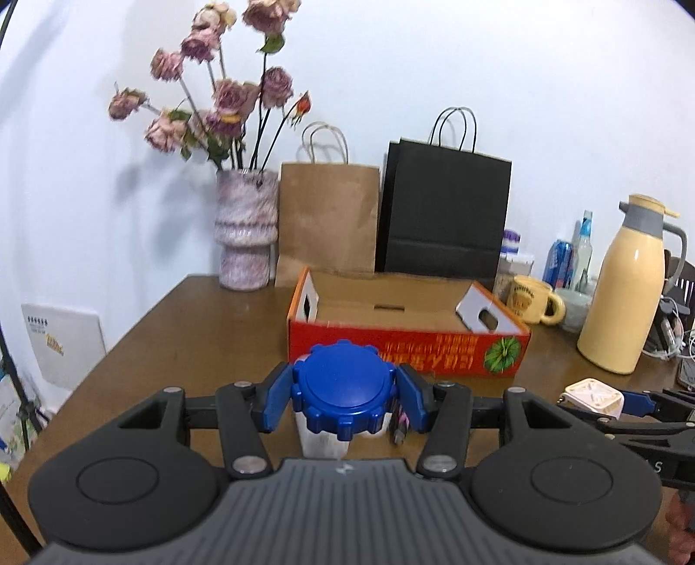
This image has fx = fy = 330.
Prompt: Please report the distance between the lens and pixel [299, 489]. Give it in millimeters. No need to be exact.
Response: 52 millimetres

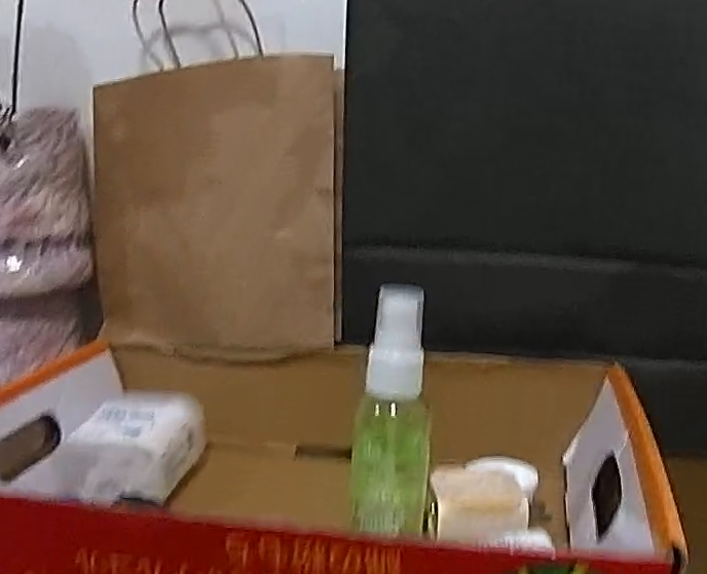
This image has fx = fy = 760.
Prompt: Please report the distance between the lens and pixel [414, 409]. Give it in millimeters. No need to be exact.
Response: 301 millimetres

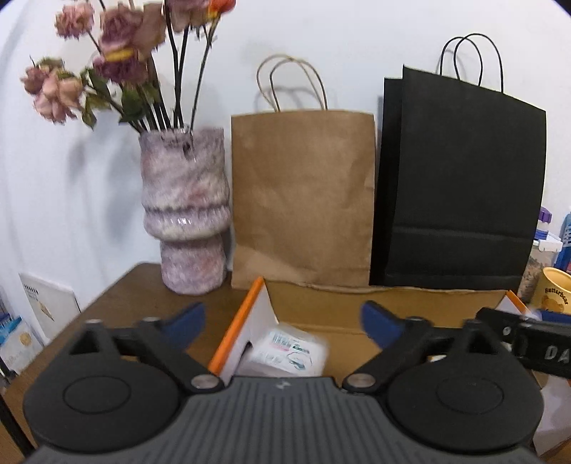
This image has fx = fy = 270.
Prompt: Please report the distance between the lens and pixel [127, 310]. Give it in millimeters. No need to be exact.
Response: 332 millimetres

